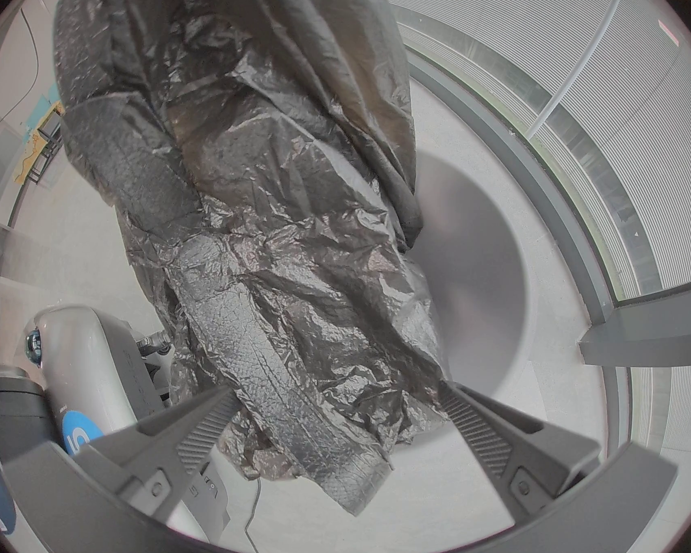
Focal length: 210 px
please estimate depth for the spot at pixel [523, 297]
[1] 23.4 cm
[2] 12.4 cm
2
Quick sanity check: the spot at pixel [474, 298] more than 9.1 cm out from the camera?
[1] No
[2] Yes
2
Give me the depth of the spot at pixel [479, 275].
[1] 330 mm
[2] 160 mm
2
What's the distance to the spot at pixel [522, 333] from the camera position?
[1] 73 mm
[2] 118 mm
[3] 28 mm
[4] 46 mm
2
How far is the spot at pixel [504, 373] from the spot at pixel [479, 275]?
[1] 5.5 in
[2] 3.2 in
2
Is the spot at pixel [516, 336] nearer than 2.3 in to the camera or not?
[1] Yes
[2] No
2
